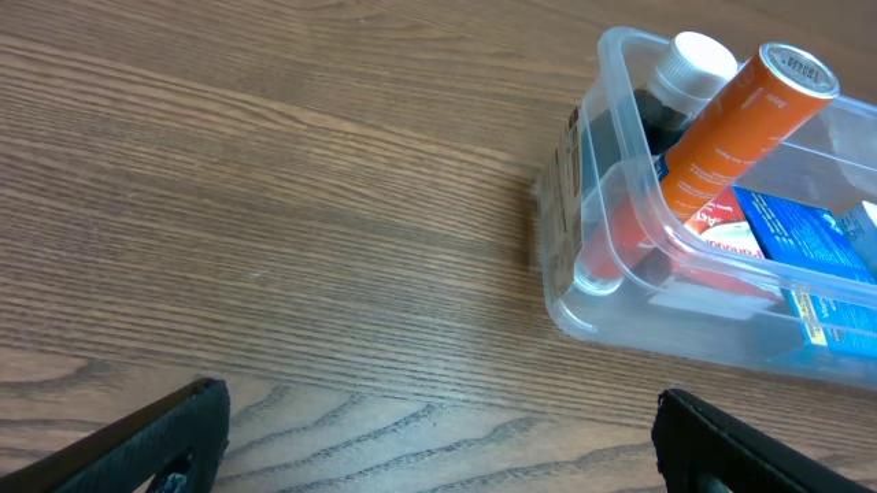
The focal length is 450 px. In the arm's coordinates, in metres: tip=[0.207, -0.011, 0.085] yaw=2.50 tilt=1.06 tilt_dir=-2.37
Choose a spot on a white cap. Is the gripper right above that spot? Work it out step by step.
White cap: at (695, 69)
Where the gripper would land: (367, 463)
Gap right in the image ≈ 0.103 m
Gap up in the image ≈ 0.137 m
Image right, in the arm's axes = (cos(yaw), sin(yaw)) = (cos(2.50), sin(2.50)) = (-0.801, 0.598)
Image up, in the arm's axes = (-sin(yaw), cos(yaw)) = (-0.598, -0.801)
Move = gap right × image right + gap up × image up = 0.103 × (-0.801, 0.598) + 0.137 × (-0.598, -0.801) = (-0.164, -0.048) m
New position = tip + move = (0.207, -0.011) + (-0.164, -0.048) = (0.043, -0.059) m
Distance to move = √((-0.164)² + (-0.048)²) = 0.171 m
Lined up (within 0.02 m)? 0.171 ≥ 0.02, so no
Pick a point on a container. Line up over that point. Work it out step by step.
Container: at (665, 314)
Where the gripper would land: (367, 463)
Gap right in the image ≈ 0.116 m
Gap up in the image ≈ 0.058 m
Image right, in the arm's axes = (cos(yaw), sin(yaw)) = (cos(2.50), sin(2.50)) = (-0.801, 0.598)
Image up, in the arm's axes = (-sin(yaw), cos(yaw)) = (-0.598, -0.801)
Move = gap right × image right + gap up × image up = 0.116 × (-0.801, 0.598) + 0.058 × (-0.598, -0.801) = (-0.128, 0.023) m
New position = tip + move = (0.207, -0.011) + (-0.128, 0.023) = (0.079, 0.012) m
Distance to move = √((-0.128)² + 0.023²) = 0.130 m
Lined up to begin with (within 0.02 m)? 0.130 ≥ 0.02, so no
